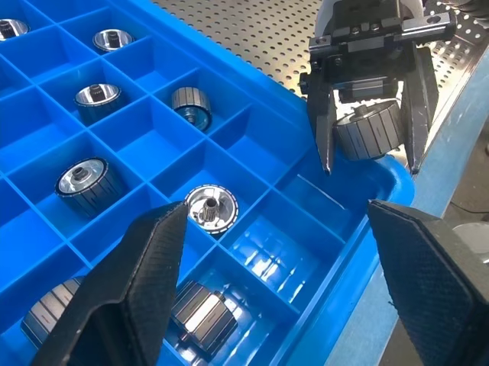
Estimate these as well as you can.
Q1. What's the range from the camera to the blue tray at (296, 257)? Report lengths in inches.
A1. about 8.1 in

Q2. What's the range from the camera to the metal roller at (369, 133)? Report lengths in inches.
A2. about 6.6 in

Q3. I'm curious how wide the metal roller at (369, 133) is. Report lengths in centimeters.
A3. about 3.6 cm

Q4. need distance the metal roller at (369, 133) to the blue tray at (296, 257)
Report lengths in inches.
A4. about 3.7 in

